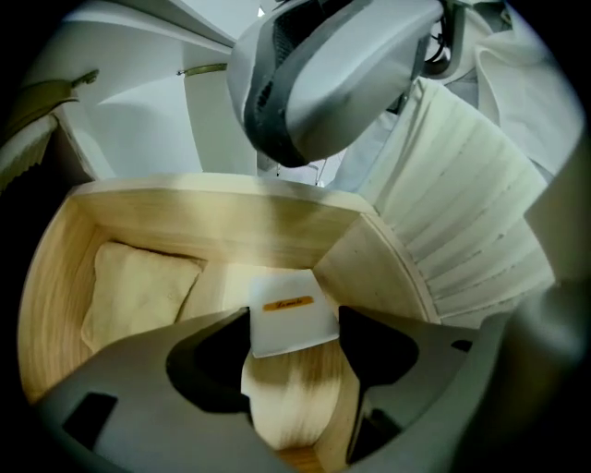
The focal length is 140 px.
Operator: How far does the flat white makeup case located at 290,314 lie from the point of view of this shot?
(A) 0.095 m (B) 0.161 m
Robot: A
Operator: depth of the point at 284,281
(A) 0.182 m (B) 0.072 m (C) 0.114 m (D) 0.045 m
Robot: C
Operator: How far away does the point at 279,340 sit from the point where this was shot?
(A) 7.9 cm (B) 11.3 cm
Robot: A
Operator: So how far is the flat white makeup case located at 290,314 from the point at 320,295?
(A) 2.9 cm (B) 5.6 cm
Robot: A
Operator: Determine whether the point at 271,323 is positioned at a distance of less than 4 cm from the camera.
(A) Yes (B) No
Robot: B
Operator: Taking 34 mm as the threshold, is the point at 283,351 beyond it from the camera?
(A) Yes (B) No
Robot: A
